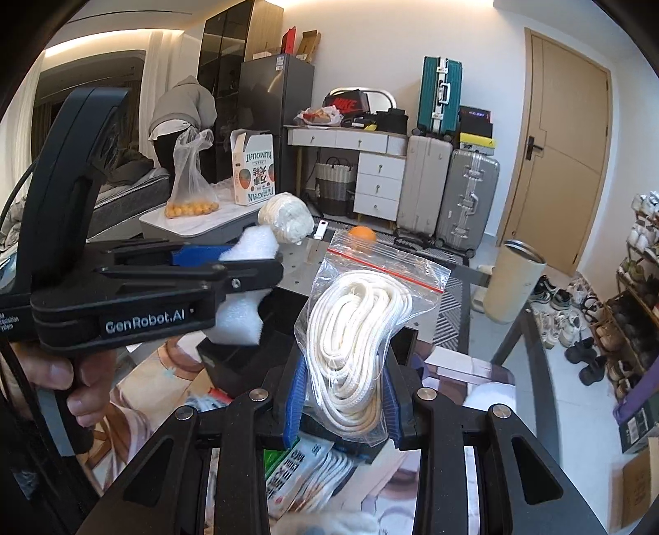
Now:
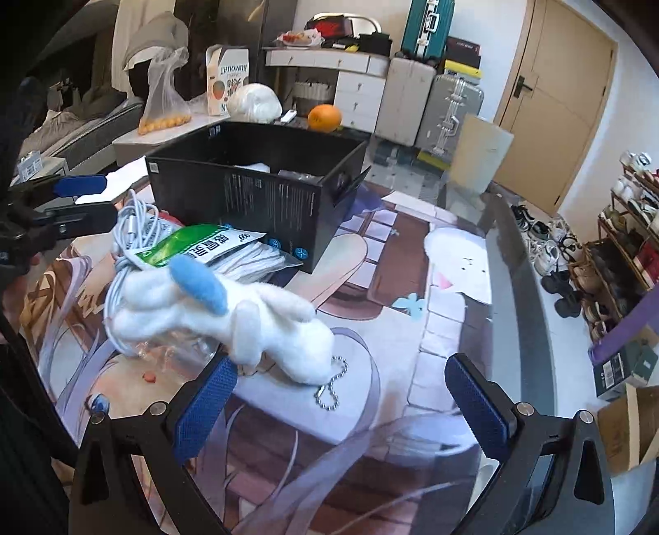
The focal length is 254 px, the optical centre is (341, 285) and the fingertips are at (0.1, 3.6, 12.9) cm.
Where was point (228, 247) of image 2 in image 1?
[305, 468]
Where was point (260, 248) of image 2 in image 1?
[333, 459]
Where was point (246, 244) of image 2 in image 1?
[321, 461]
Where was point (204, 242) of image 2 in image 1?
[283, 463]
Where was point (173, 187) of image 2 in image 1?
[229, 376]
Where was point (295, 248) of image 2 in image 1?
[360, 454]
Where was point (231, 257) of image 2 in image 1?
[309, 481]
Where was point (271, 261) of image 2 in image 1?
[342, 472]
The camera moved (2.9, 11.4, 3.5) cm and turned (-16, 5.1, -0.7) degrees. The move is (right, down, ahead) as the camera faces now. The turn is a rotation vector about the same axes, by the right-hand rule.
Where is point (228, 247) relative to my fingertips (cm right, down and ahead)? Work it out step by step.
Match in image 1: (305, 468)
Lens distortion: too large to triangulate
Depth by eye ≈ 15.0 cm
Right of the camera ≈ -7.3 cm
Down from the camera ≈ -2.4 cm
Offset = (right, down, depth) − fingertips = (-7.3, -2.4, 15.0) − (0.1, 3.6, 12.9) = (-7.4, -6.0, 2.1) cm
Between the fingers? no
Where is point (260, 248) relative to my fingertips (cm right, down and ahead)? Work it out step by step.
Match in image 1: (333, 459)
Lens distortion: too large to triangulate
Depth by eye ≈ 16.5 cm
Right of the camera ≈ -5.5 cm
Down from the camera ≈ -2.5 cm
Offset = (right, down, depth) − fingertips = (-5.5, -2.5, 16.5) − (0.1, 3.6, 12.9) = (-5.6, -6.1, 3.6) cm
Between the fingers? no
